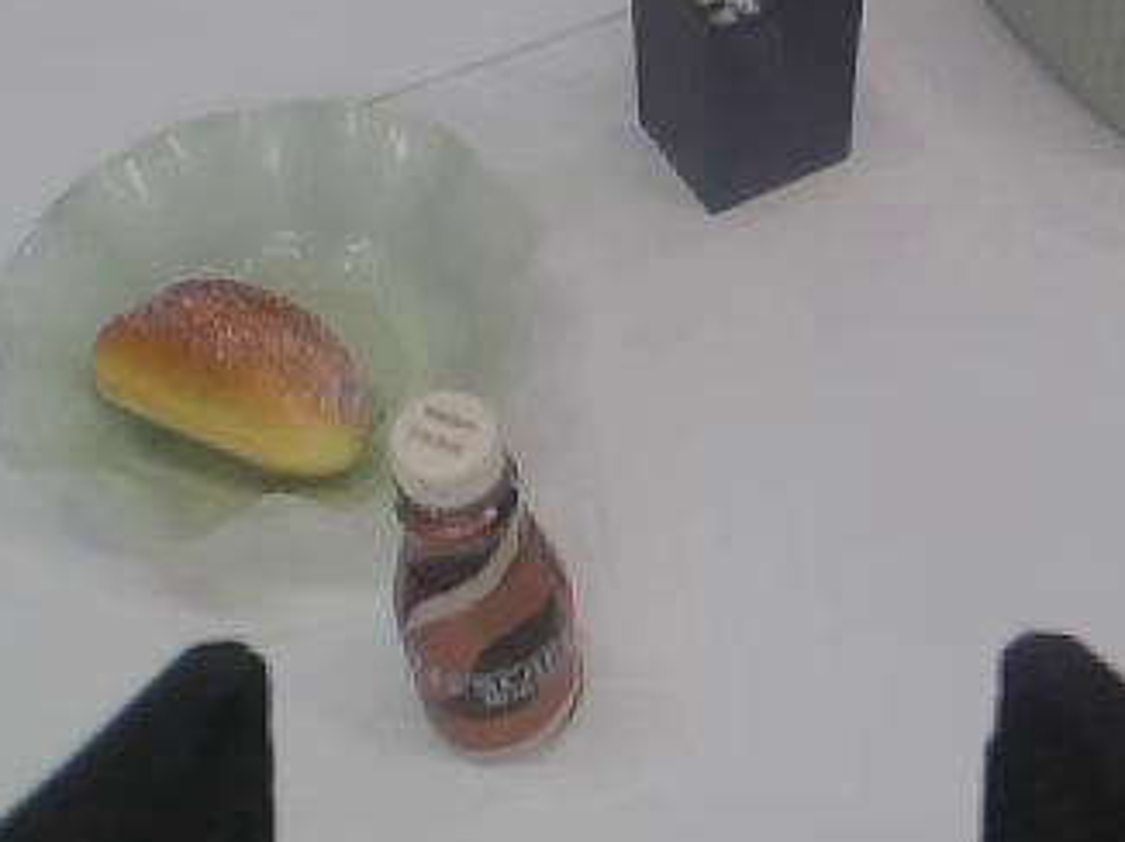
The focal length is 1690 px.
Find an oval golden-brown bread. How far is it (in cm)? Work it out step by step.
Pixel: (222, 360)
Edges: (120, 318), (368, 424)
Size in pixels = sqrt((368 - 120)^2 + (424 - 318)^2) = 270 px
True size ≈ 10.3 cm
Distance from the camera = focal length * true size / size in pixels = 1690 * 10.3 / 270 = 64.5 cm
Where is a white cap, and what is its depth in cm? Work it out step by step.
Pixel: (443, 446)
Edges: (448, 391), (448, 508)
Size in pixels = 508 - 391 = 117 px
True size ≈ 3.4 cm
Distance from the camera = focal length * true size / size in pixels = 1690 * 3.4 / 117 = 49.1 cm
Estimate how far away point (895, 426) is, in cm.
66.5
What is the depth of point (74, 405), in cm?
65.4
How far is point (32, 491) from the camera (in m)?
0.68
